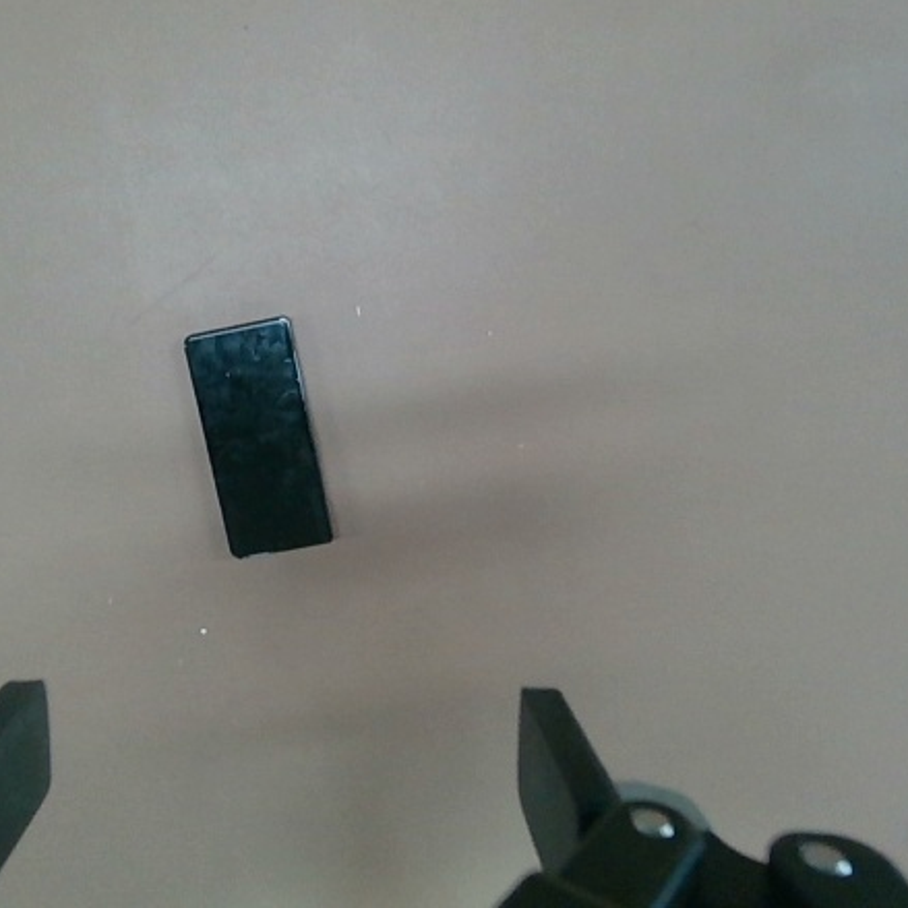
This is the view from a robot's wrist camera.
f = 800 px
**Question:** With depth held fixed, what translation aligns the gripper with the phone near (245, 369) in inches?
**Answer:** Left: 2.0 inches, then up: 1.8 inches

**Question:** In gripper-forward terms, how far away is the phone near (245, 369) from the tips in inches?
**Answer:** 15.0 inches

